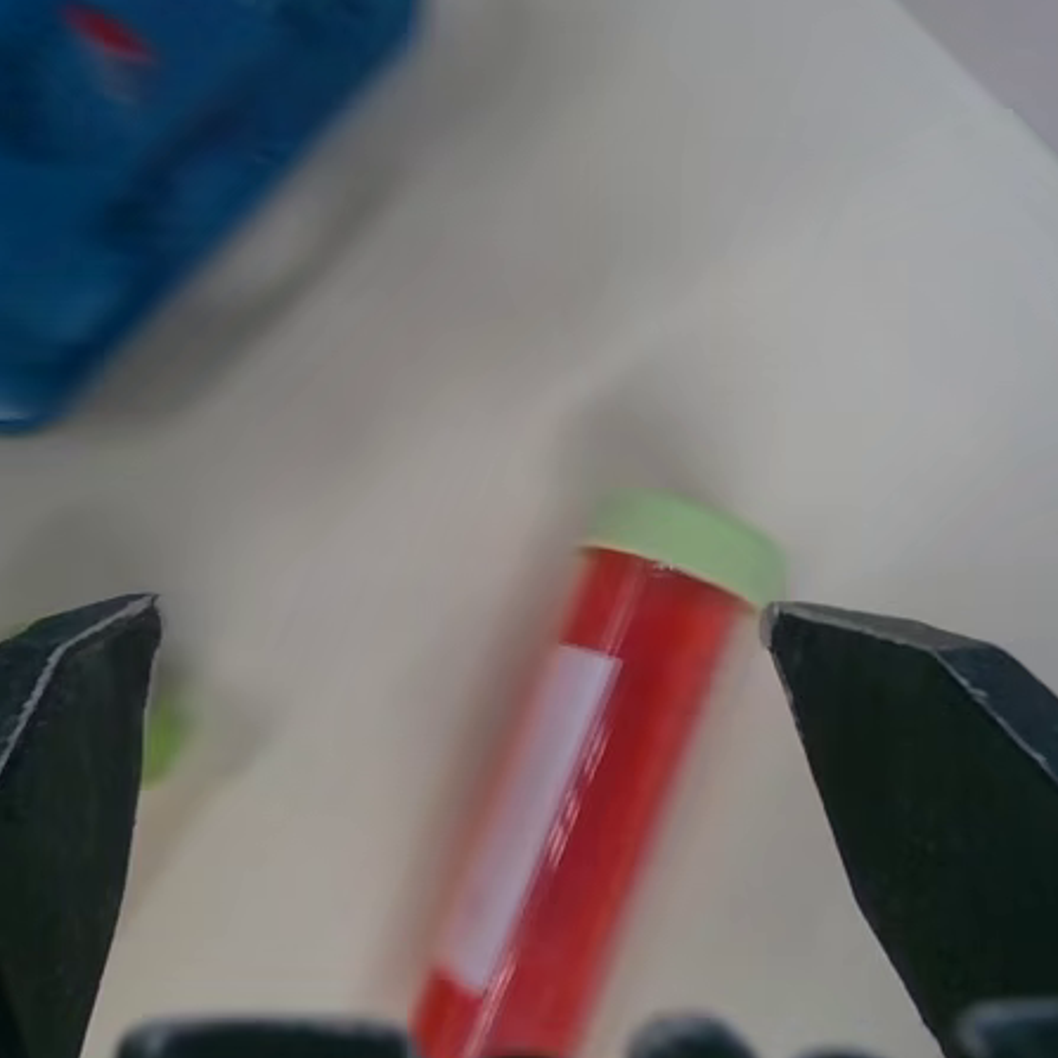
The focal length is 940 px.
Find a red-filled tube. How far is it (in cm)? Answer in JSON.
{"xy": [673, 571], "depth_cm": 17.1}
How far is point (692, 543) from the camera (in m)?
0.17
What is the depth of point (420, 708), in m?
0.17
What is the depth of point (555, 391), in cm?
18.3
